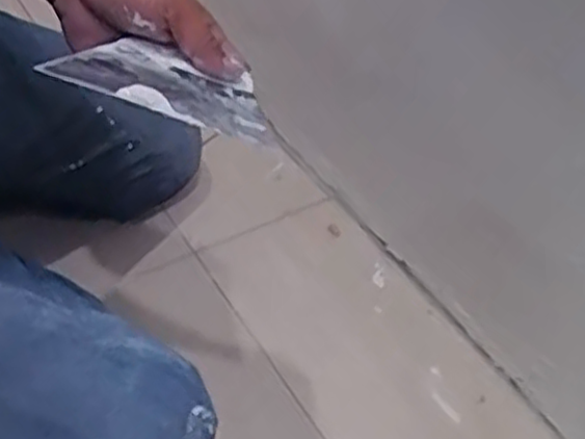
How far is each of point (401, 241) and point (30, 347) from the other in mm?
533

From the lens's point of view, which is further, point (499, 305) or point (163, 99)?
point (499, 305)

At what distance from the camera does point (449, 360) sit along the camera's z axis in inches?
30.28

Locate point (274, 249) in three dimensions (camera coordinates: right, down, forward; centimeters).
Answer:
(-2.1, 3.5, 89.4)

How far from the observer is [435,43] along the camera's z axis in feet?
2.148

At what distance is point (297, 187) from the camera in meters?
0.956

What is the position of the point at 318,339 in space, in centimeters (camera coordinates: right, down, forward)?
(2.7, 12.4, 77.5)

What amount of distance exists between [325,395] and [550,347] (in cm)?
21.2

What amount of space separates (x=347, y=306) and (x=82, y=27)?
17.23 inches

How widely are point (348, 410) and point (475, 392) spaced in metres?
0.131

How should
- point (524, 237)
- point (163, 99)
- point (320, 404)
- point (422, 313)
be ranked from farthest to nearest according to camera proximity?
point (422, 313) → point (320, 404) → point (524, 237) → point (163, 99)

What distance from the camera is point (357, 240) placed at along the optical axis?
2.932ft

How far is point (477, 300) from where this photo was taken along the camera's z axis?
755mm

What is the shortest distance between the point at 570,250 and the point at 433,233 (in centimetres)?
18.4

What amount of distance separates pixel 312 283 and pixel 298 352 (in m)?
0.111

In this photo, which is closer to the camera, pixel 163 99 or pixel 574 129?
pixel 163 99

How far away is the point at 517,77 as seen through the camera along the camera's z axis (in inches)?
21.64

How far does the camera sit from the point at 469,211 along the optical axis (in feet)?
2.317

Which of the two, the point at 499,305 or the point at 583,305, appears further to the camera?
the point at 499,305

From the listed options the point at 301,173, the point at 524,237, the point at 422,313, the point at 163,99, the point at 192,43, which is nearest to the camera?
the point at 163,99

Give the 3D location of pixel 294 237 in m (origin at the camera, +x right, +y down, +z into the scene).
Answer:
(0.002, 0.022, 0.899)

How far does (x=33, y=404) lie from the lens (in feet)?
1.150

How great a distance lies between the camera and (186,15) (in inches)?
18.89
